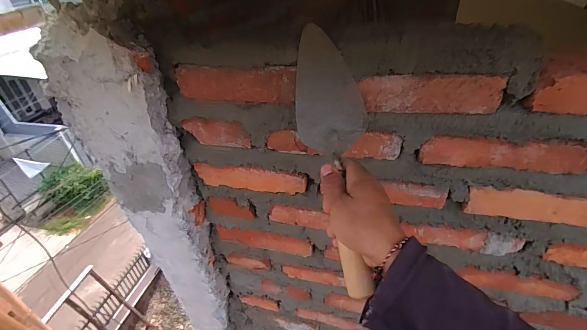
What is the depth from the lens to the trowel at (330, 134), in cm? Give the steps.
Edges: (338, 50), (348, 295)
True size across the line of sight ≈ 29.2 cm
Size in the image = √((348 − 338)² + (295 − 50)²) = 245 px
Focal length ≈ 310 px
Distance = focal length × true size / size in the image = 310 × 29.2 / 245 = 36.9 cm
